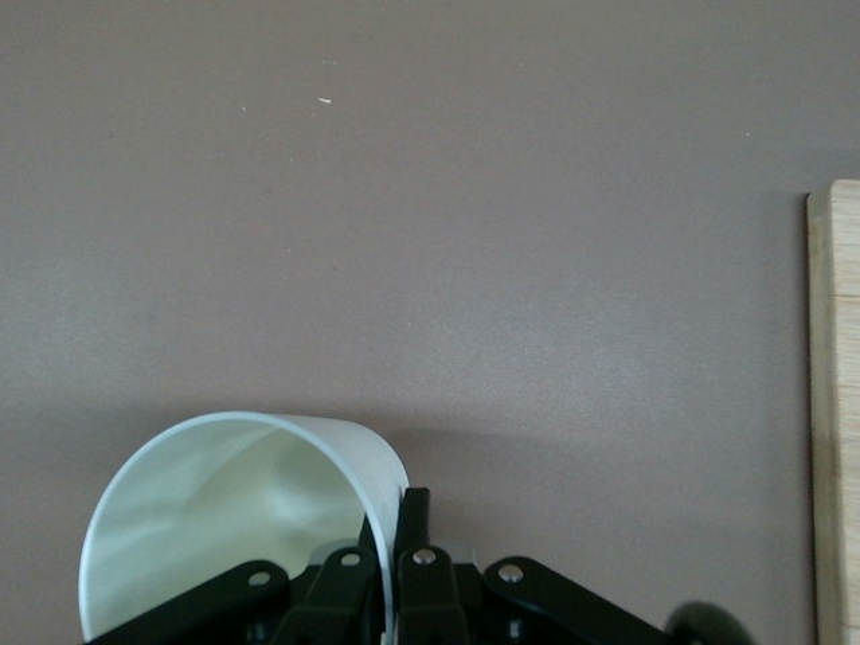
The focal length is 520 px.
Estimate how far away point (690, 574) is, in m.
0.214
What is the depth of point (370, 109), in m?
0.245
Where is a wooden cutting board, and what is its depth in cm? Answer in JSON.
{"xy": [831, 207], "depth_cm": 22.0}
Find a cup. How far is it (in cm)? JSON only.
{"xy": [231, 489], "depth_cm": 17.5}
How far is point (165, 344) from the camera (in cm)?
23.1
